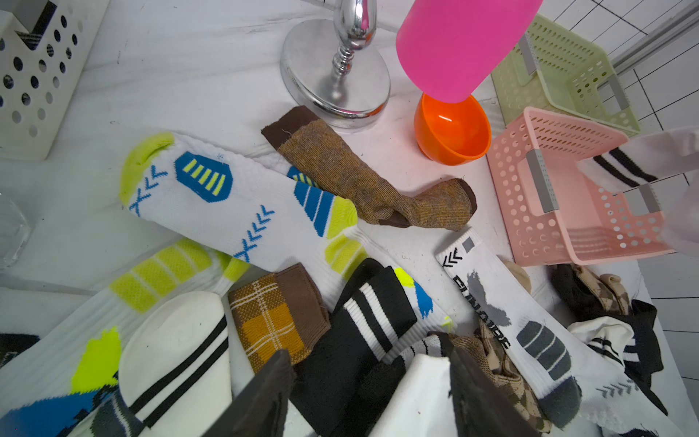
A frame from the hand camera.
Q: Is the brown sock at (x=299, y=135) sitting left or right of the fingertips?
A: With the gripper as reference, the brown sock at (x=299, y=135) sits to the left.
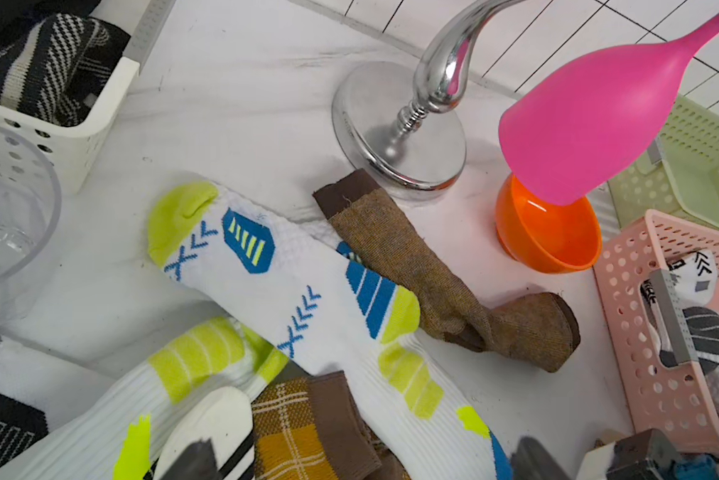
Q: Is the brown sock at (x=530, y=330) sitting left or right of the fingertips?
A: With the gripper as reference, the brown sock at (x=530, y=330) sits to the right.
